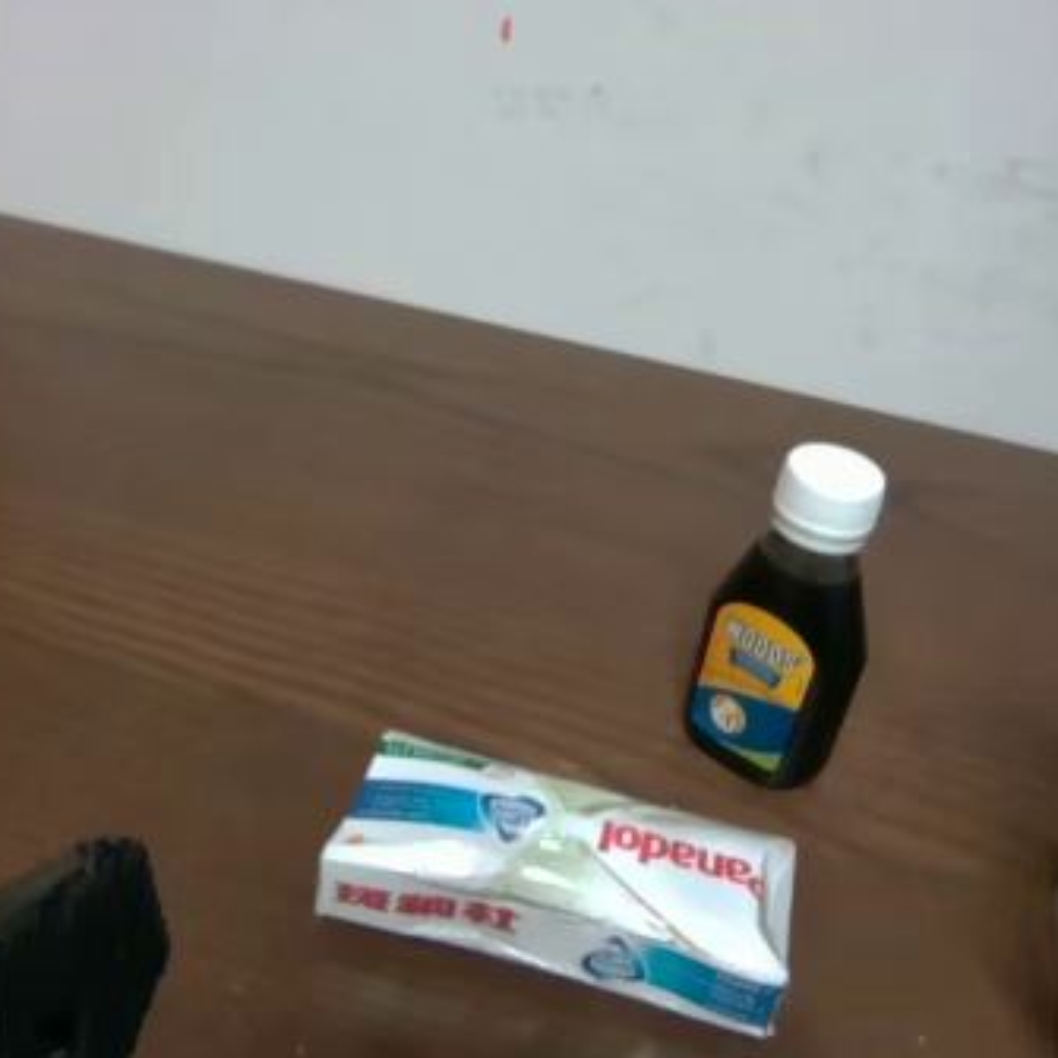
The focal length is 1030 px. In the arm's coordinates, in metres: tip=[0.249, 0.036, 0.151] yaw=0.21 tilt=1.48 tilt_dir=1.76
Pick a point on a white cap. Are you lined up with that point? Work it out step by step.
White cap: at (822, 506)
Spot straight below the gripper: below the picture
Error right in the picture: about 0.068 m
Error up in the picture: about 0.186 m
Picture right, in the arm's axes = (cos(yaw), sin(yaw)) = (cos(0.21), sin(0.21)) = (0.978, 0.208)
Picture up, in the arm's axes = (-sin(yaw), cos(yaw)) = (-0.208, 0.978)
Move = error right * picture right + error up * picture up = 0.068 * (0.978, 0.208) + 0.186 * (-0.208, 0.978) = (0.028, 0.196) m
Target = tip + move = (0.249, 0.036) + (0.028, 0.196) = (0.277, 0.232) m
Distance to move = sqrt(0.028^2 + 0.196^2) = 0.198 m
Lined up (within 0.02 m)? 0.198 >= 0.02, so no
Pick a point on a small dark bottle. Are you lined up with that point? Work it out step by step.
Small dark bottle: at (781, 661)
Spot straight below the gripper: below the picture
Error right in the picture: about 0.071 m
Error up in the picture: about 0.182 m
Picture right, in the arm's axes = (cos(yaw), sin(yaw)) = (cos(0.21), sin(0.21)) = (0.978, 0.208)
Picture up, in the arm's axes = (-sin(yaw), cos(yaw)) = (-0.208, 0.978)
Move = error right * picture right + error up * picture up = 0.071 * (0.978, 0.208) + 0.182 * (-0.208, 0.978) = (0.032, 0.193) m
Target = tip + move = (0.249, 0.036) + (0.032, 0.193) = (0.281, 0.229) m
Distance to move = sqrt(0.032^2 + 0.193^2) = 0.196 m
Lined up (within 0.02 m)? 0.196 >= 0.02, so no
